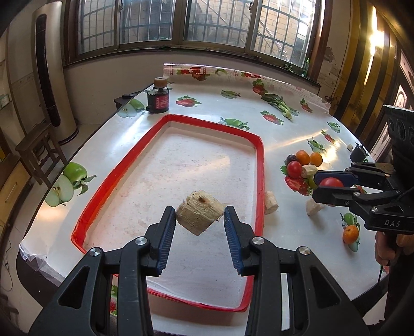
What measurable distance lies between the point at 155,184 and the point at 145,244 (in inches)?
6.24

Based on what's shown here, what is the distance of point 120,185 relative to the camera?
0.220 metres

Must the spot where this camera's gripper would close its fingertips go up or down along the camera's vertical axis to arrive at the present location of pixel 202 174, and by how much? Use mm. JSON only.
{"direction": "up", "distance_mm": 27}

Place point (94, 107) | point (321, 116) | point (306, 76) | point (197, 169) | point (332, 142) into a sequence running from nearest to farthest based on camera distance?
point (197, 169), point (332, 142), point (321, 116), point (306, 76), point (94, 107)

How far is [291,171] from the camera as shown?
0.866 ft

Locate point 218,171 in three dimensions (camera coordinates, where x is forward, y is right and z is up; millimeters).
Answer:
(261, 33, -3)

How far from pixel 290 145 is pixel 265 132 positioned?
0.242 feet

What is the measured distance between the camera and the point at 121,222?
181mm

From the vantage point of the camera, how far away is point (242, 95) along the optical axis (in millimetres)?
565

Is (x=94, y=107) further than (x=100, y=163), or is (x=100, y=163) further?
(x=94, y=107)

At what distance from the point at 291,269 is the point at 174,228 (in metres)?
0.085

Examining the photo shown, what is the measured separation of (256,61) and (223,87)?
0.824 meters

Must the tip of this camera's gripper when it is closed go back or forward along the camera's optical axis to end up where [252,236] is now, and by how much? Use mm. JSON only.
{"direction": "back", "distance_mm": 46}

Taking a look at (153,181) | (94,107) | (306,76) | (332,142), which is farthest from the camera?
(94,107)

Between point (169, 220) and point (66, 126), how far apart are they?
199.9 centimetres

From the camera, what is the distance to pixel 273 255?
66 millimetres

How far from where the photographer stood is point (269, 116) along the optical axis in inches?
17.93

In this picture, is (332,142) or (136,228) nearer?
(136,228)

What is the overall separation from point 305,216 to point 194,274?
197mm

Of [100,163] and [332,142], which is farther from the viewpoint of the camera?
[332,142]

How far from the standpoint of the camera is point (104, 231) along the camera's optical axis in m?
0.167

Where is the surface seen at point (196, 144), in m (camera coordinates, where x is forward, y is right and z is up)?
(0.305, -0.004, 0.048)

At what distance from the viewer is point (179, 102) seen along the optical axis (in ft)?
1.468

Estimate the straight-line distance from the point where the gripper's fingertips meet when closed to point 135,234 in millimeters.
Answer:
98

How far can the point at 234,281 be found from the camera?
145 millimetres

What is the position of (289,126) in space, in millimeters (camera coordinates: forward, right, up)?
(429, 283, 135)

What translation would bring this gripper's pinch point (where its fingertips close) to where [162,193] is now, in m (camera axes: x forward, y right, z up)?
(0.089, -0.051, 0.000)
